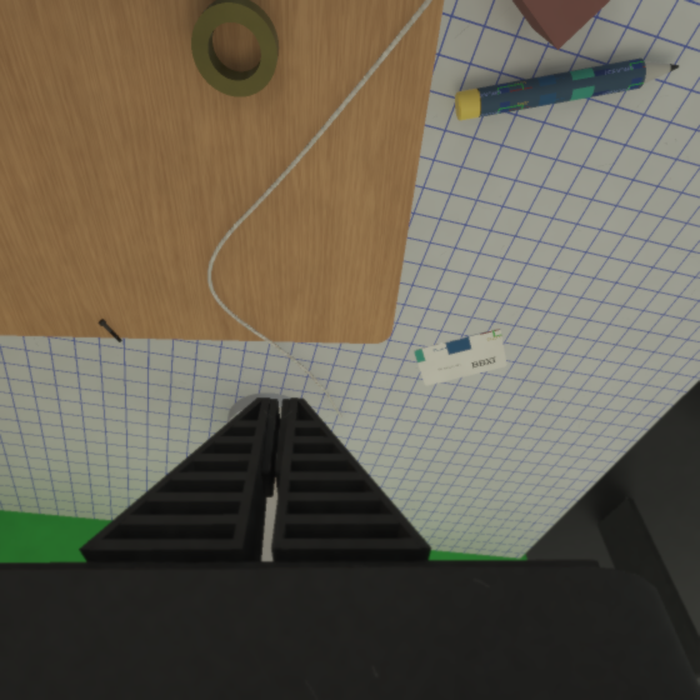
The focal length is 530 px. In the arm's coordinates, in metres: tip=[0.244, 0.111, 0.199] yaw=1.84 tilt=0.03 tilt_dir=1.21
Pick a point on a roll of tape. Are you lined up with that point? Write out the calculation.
Roll of tape: at (213, 63)
Going straight down, the gripper lands at: (306, 65)
Gap right in the picture ≈ -0.058 m
Gap up in the picture ≈ 0.005 m
Picture right, in the arm's axes = (cos(yaw), sin(yaw)) = (cos(1.84), sin(1.84)) = (-0.266, 0.964)
Picture up, in the arm's axes = (-sin(yaw), cos(yaw)) = (-0.964, -0.266)
Move = gap right * picture right + gap up * picture up = -0.058 * (-0.266, 0.964) + 0.005 * (-0.964, -0.266) = (0.011, -0.057) m
Goal = tip + move = (0.244, 0.111) + (0.011, -0.057) = (0.255, 0.054) m
Distance to move = sqrt(0.011^2 + (-0.057)^2) = 0.058 m
Lined up (within 0.02 m)? 0.058 >= 0.02, so no
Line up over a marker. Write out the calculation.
Marker: at (558, 88)
Going straight down, the gripper lands at: (306, 65)
Gap right in the picture ≈ 0.163 m
Gap up in the picture ≈ -0.007 m
Picture right, in the arm's axes = (cos(yaw), sin(yaw)) = (cos(1.84), sin(1.84)) = (-0.266, 0.964)
Picture up, in the arm's axes = (-sin(yaw), cos(yaw)) = (-0.964, -0.266)
Move = gap right * picture right + gap up * picture up = 0.163 * (-0.266, 0.964) + (-0.007) * (-0.964, -0.266) = (-0.037, 0.159) m
Goal = tip + move = (0.244, 0.111) + (-0.037, 0.159) = (0.207, 0.270) m
Distance to move = sqrt((-0.037)^2 + 0.159^2) = 0.163 m
Already lined up (within 0.02 m)? 0.163 >= 0.02, so no
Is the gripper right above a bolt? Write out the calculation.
Bolt: at (109, 329)
Going straight down, the gripper lands at: (306, 65)
Gap right in the picture ≈ -0.187 m
Gap up in the picture ≈ -0.222 m
Picture right, in the arm's axes = (cos(yaw), sin(yaw)) = (cos(1.84), sin(1.84)) = (-0.266, 0.964)
Picture up, in the arm's axes = (-sin(yaw), cos(yaw)) = (-0.964, -0.266)
Move = gap right * picture right + gap up * picture up = -0.187 * (-0.266, 0.964) + (-0.222) * (-0.964, -0.266) = (0.264, -0.121) m
Goal = tip + move = (0.244, 0.111) + (0.264, -0.121) = (0.508, -0.010) m
Distance to move = sqrt(0.264^2 + (-0.121)^2) = 0.290 m
Lined up (within 0.02 m)? 0.290 >= 0.02, so no
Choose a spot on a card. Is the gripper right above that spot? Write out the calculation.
Card: at (461, 356)
Going straight down, the gripper lands at: (306, 65)
Gap right in the picture ≈ 0.147 m
Gap up in the picture ≈ -0.265 m
Picture right, in the arm's axes = (cos(yaw), sin(yaw)) = (cos(1.84), sin(1.84)) = (-0.266, 0.964)
Picture up, in the arm's axes = (-sin(yaw), cos(yaw)) = (-0.964, -0.266)
Move = gap right * picture right + gap up * picture up = 0.147 * (-0.266, 0.964) + (-0.265) * (-0.964, -0.266) = (0.216, 0.212) m
Goal = tip + move = (0.244, 0.111) + (0.216, 0.212) = (0.460, 0.323) m
Distance to move = sqrt(0.216^2 + 0.212^2) = 0.303 m
Lined up (within 0.02 m)? 0.303 >= 0.02, so no
